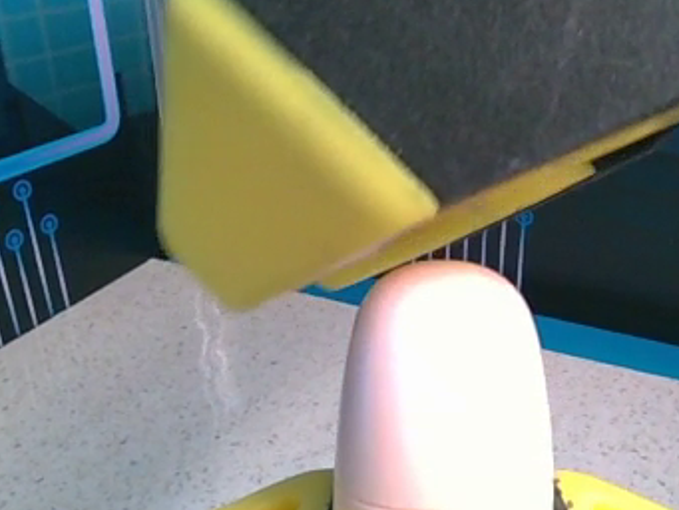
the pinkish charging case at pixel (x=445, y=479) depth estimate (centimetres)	7
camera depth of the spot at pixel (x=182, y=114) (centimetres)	8
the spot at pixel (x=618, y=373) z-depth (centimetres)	62
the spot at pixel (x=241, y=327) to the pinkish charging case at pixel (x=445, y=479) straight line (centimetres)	66
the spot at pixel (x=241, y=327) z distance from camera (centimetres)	72
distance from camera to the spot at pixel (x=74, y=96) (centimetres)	72
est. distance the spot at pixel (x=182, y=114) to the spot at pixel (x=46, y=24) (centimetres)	67
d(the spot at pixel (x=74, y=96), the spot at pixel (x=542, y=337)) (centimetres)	47
